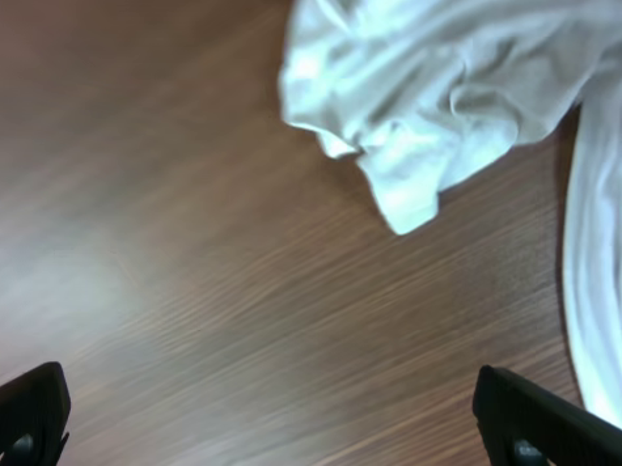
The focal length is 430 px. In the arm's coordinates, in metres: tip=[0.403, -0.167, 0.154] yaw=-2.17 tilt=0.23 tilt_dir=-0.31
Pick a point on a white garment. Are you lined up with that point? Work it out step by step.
White garment: at (434, 80)
Spot straight below the gripper: (299, 229)
Error right in the image ≈ 0.064 m
Error up in the image ≈ 0.081 m
Image right, in the arm's axes = (cos(yaw), sin(yaw)) = (cos(-2.17), sin(-2.17)) = (-0.564, -0.826)
Image up, in the arm's axes = (-sin(yaw), cos(yaw)) = (0.826, -0.564)
Move = error right × image right + error up × image up = 0.064 × (-0.564, -0.826) + 0.081 × (0.826, -0.564) = (0.031, -0.099) m
Target = tip + move = (0.403, -0.167) + (0.031, -0.099) = (0.434, -0.266) m
Distance to move = √(0.031² + (-0.099)²) = 0.104 m
Lined up (within 0.02 m)? 0.104 ≥ 0.02, so no
